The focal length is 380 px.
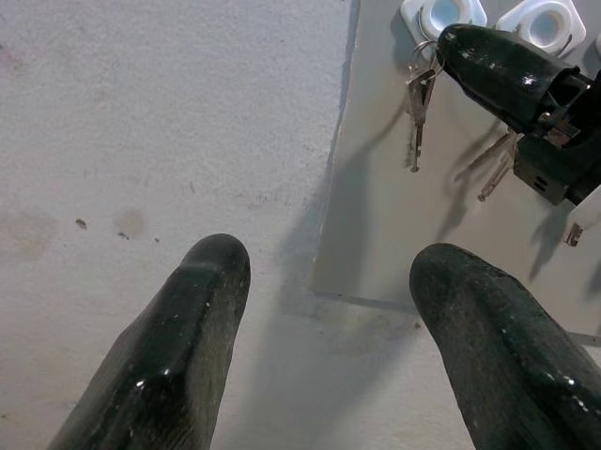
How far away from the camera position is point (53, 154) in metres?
0.287

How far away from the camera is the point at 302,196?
28.4 cm

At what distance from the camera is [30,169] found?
292 mm

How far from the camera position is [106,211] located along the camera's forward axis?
0.299 metres

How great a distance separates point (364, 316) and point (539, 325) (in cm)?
26.1

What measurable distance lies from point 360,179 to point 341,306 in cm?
10.6

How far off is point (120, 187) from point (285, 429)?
0.861 feet

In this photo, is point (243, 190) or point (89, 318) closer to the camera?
point (243, 190)

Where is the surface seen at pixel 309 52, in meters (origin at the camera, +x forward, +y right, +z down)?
(0.253, 0.004, -0.115)

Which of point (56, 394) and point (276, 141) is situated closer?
point (276, 141)

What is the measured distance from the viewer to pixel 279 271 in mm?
305

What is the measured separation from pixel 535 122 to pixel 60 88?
296mm

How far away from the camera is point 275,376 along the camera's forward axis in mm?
341

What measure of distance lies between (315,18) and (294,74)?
3.7cm

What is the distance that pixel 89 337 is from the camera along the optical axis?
0.339 m

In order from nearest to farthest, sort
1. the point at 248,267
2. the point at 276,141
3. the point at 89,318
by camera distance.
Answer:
the point at 248,267, the point at 276,141, the point at 89,318

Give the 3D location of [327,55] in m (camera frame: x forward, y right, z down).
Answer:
(0.253, 0.016, -0.112)

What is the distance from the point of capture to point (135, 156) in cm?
28.3

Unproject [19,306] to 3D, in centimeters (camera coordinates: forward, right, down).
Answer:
(33.3, -24.8, 7.1)

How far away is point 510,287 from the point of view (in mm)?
72

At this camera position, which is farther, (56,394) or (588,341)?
(56,394)

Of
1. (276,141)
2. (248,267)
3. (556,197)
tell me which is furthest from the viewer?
(276,141)

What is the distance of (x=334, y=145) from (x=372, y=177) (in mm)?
35
